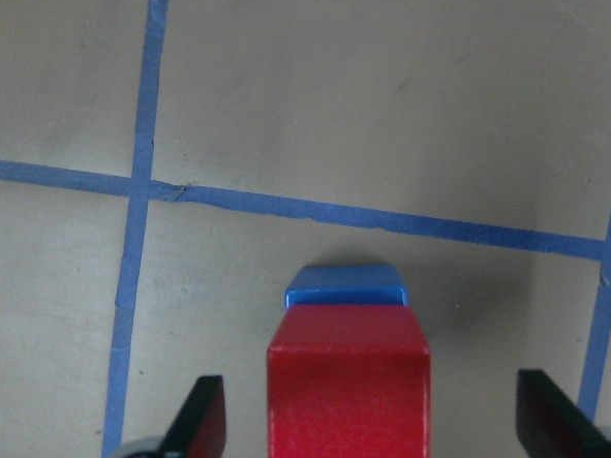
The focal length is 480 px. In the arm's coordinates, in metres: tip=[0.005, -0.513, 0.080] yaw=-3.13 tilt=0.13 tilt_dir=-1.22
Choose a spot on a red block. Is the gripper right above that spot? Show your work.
Red block: at (348, 392)
Spot straight below the gripper: (367, 382)
Error right in the picture ≈ -0.006 m
Error up in the picture ≈ 0.001 m
Picture right, in the arm's axes = (cos(yaw), sin(yaw)) = (cos(-3.13), sin(-3.13)) = (-1.000, -0.012)
Picture up, in the arm's axes = (-sin(yaw), cos(yaw)) = (0.012, -1.000)
Move = error right × picture right + error up × picture up = -0.006 × (-1.000, -0.012) + 0.001 × (0.012, -1.000) = (0.006, -0.001) m
Goal = tip + move = (0.005, -0.513) + (0.006, -0.001) = (0.011, -0.514) m
Distance to move = √(0.006² + (-0.001)²) = 0.006 m
Lined up (within 0.02 m)? 0.006 < 0.02, so yes
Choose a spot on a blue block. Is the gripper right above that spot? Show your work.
Blue block: at (346, 283)
Spot straight below the gripper: (367, 382)
Error right in the picture ≈ -0.007 m
Error up in the picture ≈ 0.027 m
Picture right, in the arm's axes = (cos(yaw), sin(yaw)) = (cos(-3.13), sin(-3.13)) = (-1.000, -0.012)
Picture up, in the arm's axes = (-sin(yaw), cos(yaw)) = (0.012, -1.000)
Move = error right × picture right + error up × picture up = -0.007 × (-1.000, -0.012) + 0.027 × (0.012, -1.000) = (0.007, -0.027) m
Goal = tip + move = (0.005, -0.513) + (0.007, -0.027) = (0.012, -0.540) m
Distance to move = √(0.007² + (-0.027)²) = 0.028 m
Lined up (within 0.02 m)? 0.028 ≥ 0.02, so no
